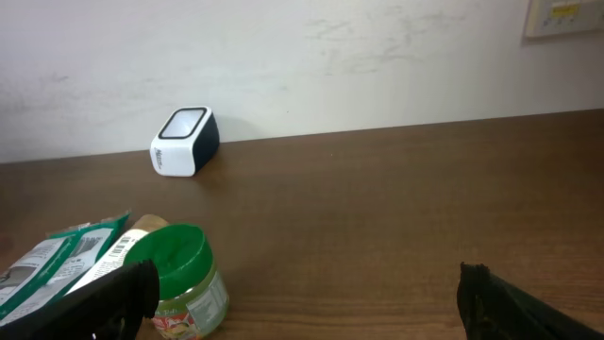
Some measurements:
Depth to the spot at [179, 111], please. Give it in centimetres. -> 59.1 centimetres.
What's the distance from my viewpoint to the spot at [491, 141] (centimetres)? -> 51.2 centimetres.
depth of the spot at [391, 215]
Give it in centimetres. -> 38.0 centimetres.
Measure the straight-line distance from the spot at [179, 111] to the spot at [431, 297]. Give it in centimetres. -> 52.4 centimetres.
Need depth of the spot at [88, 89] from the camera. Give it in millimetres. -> 621 millimetres.
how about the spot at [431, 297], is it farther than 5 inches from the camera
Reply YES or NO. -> YES.
